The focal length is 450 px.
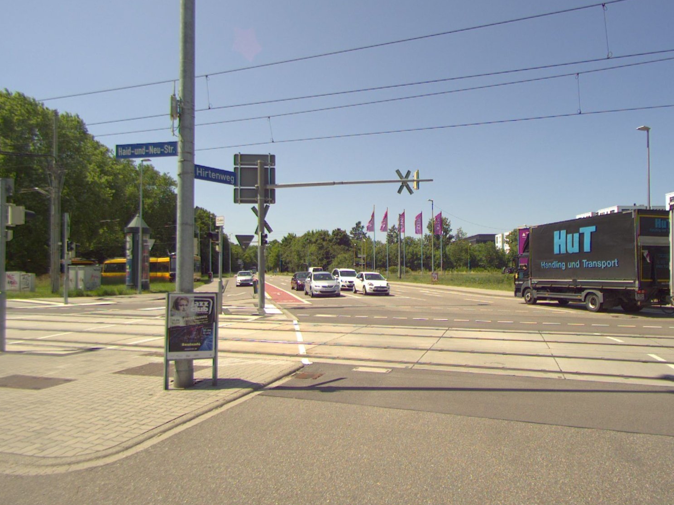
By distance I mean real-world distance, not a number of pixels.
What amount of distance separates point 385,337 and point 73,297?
21202mm

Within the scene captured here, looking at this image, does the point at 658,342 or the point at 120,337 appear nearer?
the point at 658,342

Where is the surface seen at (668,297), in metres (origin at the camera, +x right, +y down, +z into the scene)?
(12.01, 1.56, 15.39)

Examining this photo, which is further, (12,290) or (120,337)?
(12,290)

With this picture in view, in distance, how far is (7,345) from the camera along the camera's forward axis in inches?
387

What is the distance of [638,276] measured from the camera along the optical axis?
1501 centimetres

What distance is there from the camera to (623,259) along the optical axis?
15.7 meters

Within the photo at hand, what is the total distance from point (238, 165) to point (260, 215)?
244cm

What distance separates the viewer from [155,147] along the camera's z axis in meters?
6.45

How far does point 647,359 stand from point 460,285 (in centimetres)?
2968

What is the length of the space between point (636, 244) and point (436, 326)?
8.70 meters

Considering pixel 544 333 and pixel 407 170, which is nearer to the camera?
pixel 544 333

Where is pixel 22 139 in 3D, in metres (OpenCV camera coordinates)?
(-29.66, -10.31, 44.42)

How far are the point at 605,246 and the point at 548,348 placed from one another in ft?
33.0

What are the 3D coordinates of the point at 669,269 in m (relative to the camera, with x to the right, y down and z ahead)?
(11.81, 0.58, 15.08)

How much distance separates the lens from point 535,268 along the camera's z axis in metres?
20.7

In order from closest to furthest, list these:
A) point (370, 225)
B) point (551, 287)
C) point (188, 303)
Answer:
1. point (188, 303)
2. point (551, 287)
3. point (370, 225)

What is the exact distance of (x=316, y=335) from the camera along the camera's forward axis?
10.9 meters

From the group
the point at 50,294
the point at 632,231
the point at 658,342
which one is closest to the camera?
the point at 658,342

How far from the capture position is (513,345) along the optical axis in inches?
366

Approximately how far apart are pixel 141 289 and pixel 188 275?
27316mm

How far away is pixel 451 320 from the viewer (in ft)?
44.7

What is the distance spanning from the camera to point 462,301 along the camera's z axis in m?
20.2
